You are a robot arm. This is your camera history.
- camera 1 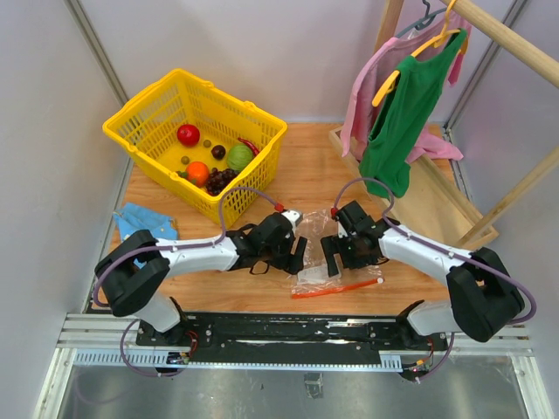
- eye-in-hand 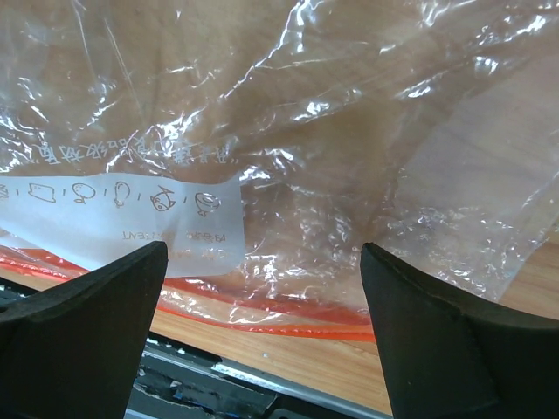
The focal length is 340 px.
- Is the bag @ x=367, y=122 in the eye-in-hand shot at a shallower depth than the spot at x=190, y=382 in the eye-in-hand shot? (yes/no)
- yes
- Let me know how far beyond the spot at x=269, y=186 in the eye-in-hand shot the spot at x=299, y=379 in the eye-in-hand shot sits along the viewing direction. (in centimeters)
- 8.4cm
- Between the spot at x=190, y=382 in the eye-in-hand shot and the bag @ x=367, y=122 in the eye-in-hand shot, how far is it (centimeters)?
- 23.6cm
